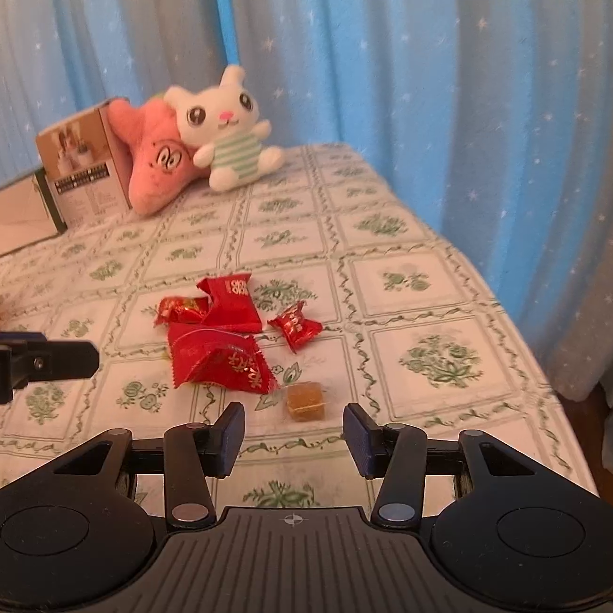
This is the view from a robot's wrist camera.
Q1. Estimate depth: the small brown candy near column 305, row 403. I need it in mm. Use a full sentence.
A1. The camera is separated from the small brown candy near column 305, row 403 by 196 mm.

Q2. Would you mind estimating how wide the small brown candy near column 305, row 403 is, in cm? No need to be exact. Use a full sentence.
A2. The small brown candy near column 305, row 403 is roughly 2 cm across.

